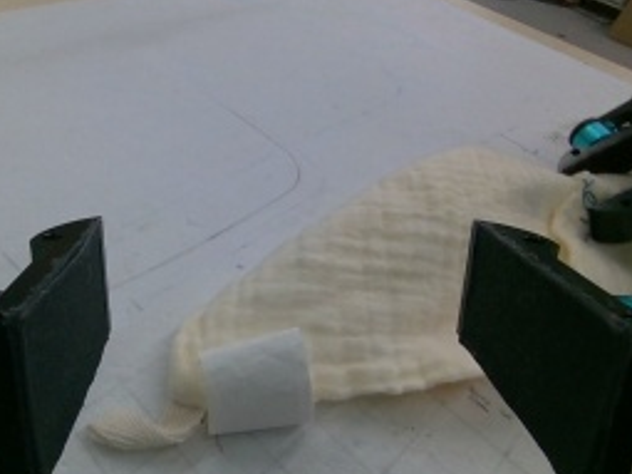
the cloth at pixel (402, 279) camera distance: 8 in
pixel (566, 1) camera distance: 127 in
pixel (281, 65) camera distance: 14 in
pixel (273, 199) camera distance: 10 in
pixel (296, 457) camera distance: 6 in
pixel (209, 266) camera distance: 8 in
